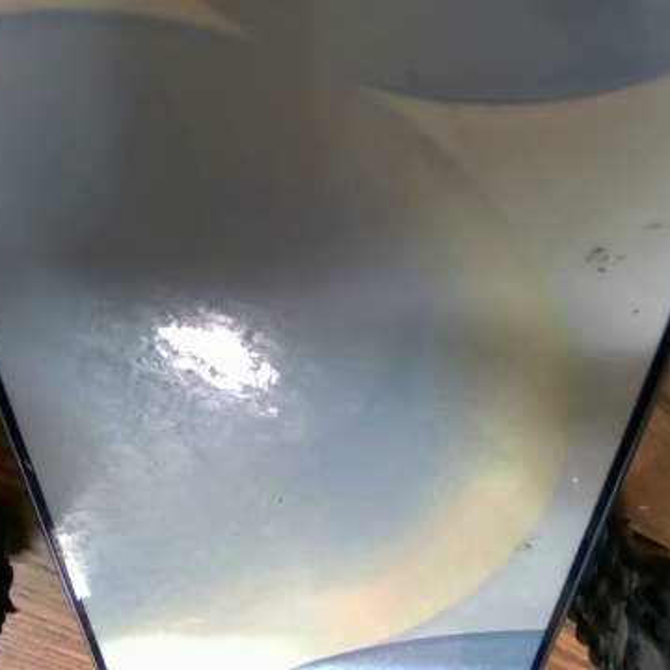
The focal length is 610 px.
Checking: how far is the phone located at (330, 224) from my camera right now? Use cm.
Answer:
6.5 centimetres
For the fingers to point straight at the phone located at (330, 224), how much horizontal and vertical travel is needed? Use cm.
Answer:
0.4 centimetres to the right, 5.4 centimetres up
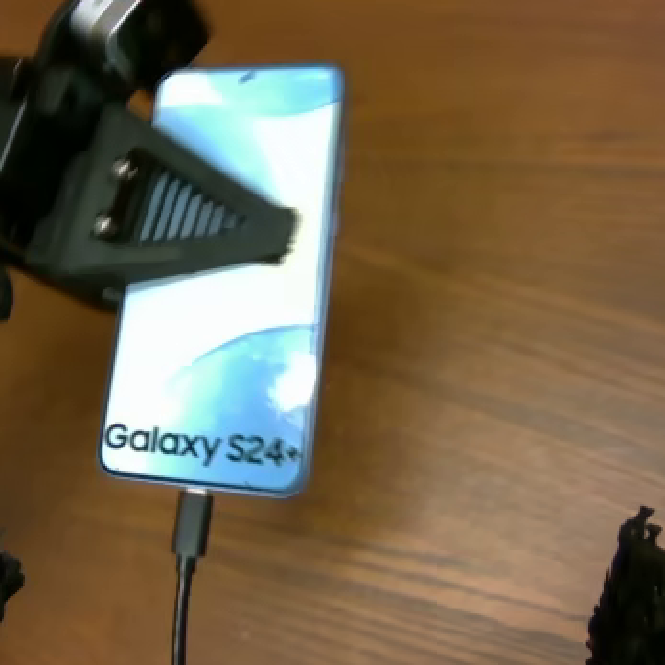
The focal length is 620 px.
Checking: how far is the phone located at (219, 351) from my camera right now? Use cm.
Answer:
21.5 centimetres
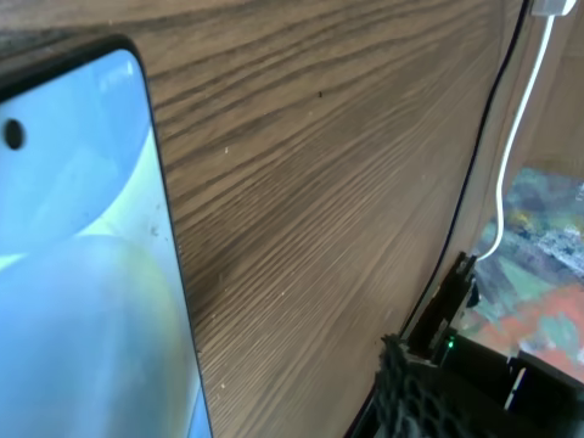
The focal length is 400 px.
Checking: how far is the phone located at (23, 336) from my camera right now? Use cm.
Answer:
7.0 centimetres
